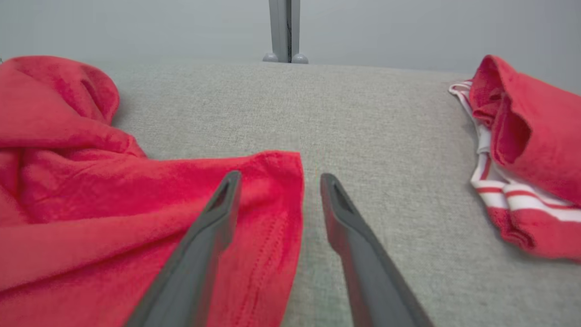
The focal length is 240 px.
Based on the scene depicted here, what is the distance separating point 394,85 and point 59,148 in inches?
11.17

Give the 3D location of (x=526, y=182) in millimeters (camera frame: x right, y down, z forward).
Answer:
(137, 11, 138)

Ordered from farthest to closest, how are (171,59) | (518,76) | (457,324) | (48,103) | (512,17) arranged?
1. (512,17)
2. (171,59)
3. (518,76)
4. (48,103)
5. (457,324)

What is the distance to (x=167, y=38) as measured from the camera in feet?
1.93

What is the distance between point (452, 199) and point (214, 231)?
144mm

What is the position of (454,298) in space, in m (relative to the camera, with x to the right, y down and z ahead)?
(0.077, 0.064, 0.113)

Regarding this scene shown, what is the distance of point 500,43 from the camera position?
1.571ft

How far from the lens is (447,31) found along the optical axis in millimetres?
481

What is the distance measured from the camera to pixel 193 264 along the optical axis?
0.07 metres

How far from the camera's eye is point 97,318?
0.10 metres

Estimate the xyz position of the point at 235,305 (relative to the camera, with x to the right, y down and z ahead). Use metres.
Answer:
(-0.024, 0.063, 0.104)

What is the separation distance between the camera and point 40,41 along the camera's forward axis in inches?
25.68

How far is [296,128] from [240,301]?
12.9cm

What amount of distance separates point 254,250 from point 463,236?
0.11 meters

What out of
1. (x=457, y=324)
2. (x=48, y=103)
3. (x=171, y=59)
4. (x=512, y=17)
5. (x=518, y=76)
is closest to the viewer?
(x=457, y=324)

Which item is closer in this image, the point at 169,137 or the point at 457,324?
the point at 457,324

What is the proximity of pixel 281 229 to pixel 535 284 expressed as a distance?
0.13 m

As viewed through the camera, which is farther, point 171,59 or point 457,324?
point 171,59

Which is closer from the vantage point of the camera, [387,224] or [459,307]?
[459,307]

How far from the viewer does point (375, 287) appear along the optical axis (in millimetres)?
62

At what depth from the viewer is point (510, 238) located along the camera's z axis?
12.5cm

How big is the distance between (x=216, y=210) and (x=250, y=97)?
6.50 inches

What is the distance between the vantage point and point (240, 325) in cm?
9.9
